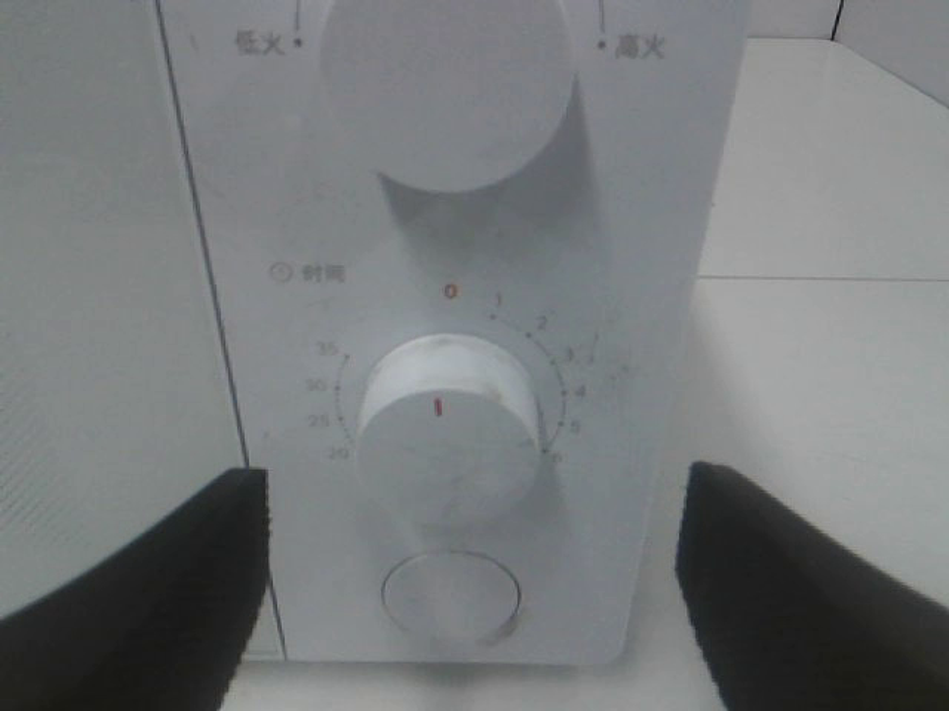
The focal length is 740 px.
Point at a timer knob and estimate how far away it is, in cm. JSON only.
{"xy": [444, 445], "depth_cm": 14.8}
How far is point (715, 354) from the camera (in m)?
0.357
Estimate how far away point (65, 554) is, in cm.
19.0
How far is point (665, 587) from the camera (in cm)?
24.4
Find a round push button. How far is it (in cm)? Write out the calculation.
Location: (452, 596)
Opposite edges: (383, 598), (518, 598)
Apparent span = 518 - 383 = 135 px
Actual span ≈ 3.5 cm
Depth = focal length × actual span / apparent span = 740 × 3.5 / 135 = 19.2 cm
